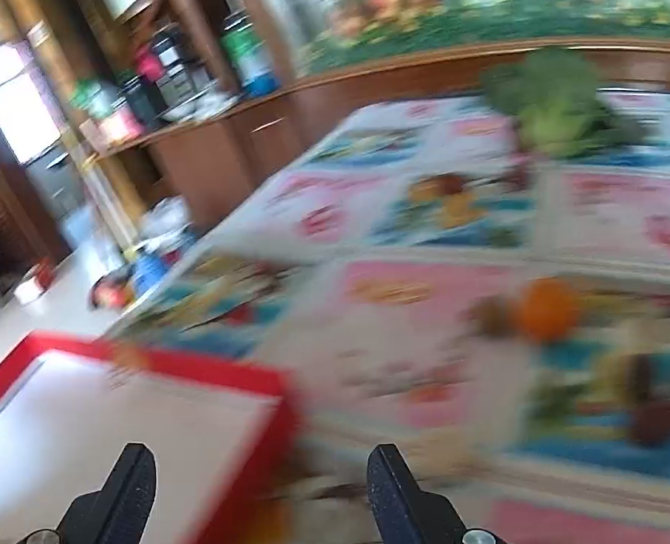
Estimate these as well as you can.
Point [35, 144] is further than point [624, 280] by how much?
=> by 337 cm
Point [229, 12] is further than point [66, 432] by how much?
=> by 116 cm
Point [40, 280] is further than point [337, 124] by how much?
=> by 135 cm
